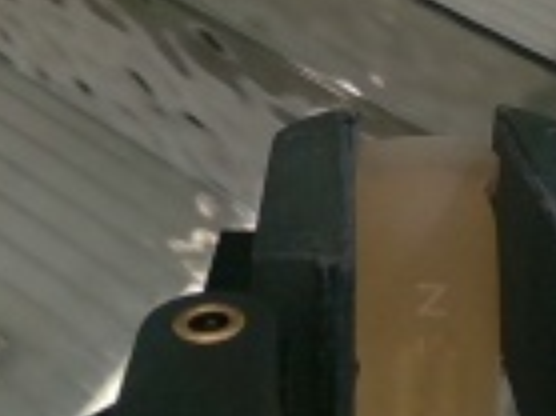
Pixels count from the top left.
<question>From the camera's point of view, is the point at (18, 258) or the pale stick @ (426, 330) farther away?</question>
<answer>My answer is the point at (18, 258).</answer>
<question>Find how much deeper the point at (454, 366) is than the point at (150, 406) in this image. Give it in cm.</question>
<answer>Approximately 2.4 centimeters.</answer>
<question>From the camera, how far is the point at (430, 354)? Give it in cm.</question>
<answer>8.7 centimeters, roughly.</answer>
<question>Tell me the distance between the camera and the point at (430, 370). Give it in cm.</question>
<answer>Around 8.7 centimeters.</answer>
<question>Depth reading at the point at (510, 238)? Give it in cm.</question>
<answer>It's about 8.8 centimeters away.</answer>
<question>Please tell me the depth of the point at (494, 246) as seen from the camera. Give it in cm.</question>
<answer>I'd say 9.1 centimeters.</answer>
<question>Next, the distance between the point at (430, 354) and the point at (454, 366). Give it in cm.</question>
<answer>I'd say 0.3 centimeters.</answer>
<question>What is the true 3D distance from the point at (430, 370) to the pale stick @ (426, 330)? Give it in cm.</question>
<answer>Around 0.4 centimeters, point to point.</answer>
